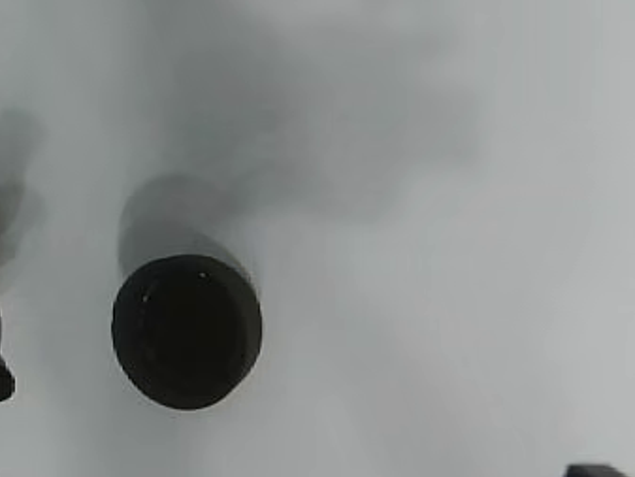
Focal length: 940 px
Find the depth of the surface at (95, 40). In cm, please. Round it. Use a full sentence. The surface at (95, 40) has a depth from the camera of 32 centimetres.
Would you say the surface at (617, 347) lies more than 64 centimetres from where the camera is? no
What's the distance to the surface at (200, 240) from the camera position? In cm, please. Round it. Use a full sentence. Along the camera's viewing axis, the surface at (200, 240) is 32 centimetres out.
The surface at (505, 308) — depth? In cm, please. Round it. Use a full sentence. Looking through the camera, the surface at (505, 308) is about 30 centimetres away.
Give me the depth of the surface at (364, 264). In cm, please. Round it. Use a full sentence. Looking through the camera, the surface at (364, 264) is about 31 centimetres away.
